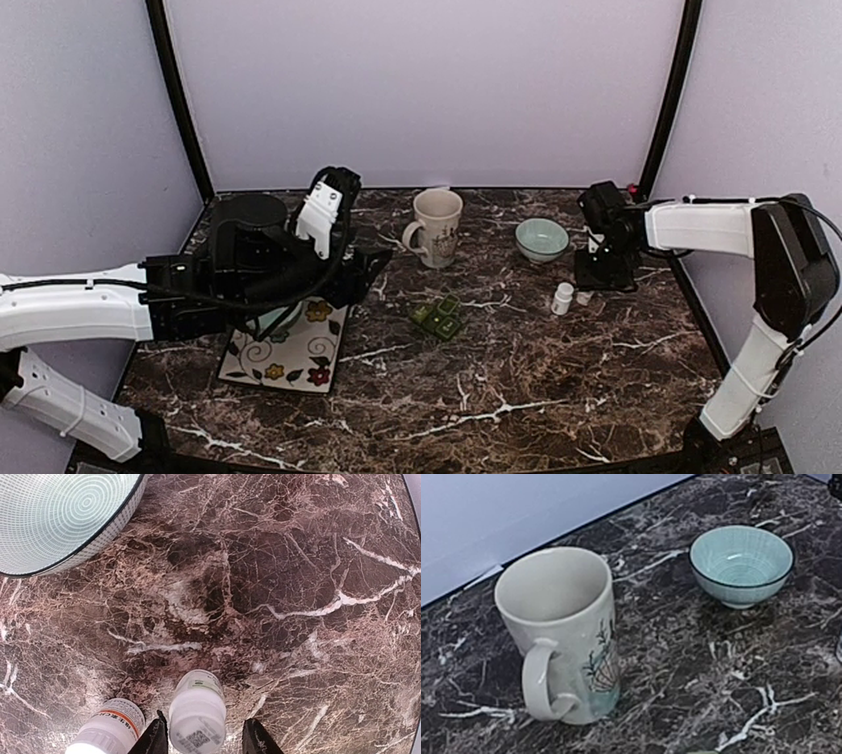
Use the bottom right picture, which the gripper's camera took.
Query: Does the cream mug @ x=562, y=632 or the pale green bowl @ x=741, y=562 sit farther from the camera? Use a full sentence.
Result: Depth comparison of the cream mug @ x=562, y=632 and the pale green bowl @ x=741, y=562: the farther is the pale green bowl.
